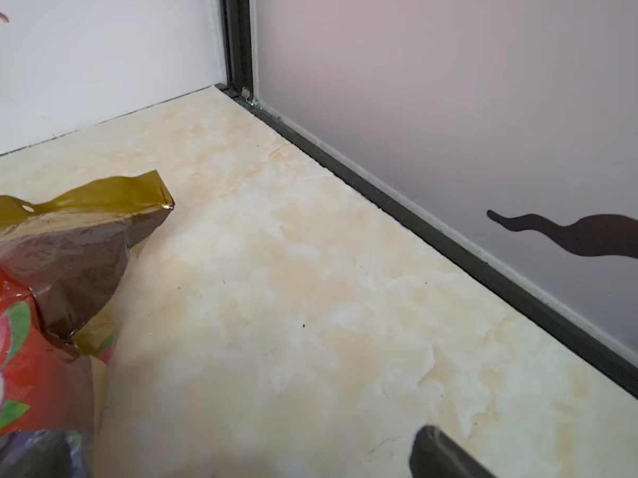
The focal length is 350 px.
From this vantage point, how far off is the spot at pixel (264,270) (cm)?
25.7

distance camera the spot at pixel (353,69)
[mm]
376

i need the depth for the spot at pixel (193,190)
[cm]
31.6

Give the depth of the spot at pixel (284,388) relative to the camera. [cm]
19.8

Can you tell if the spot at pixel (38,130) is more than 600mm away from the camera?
nope

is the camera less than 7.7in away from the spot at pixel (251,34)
nope

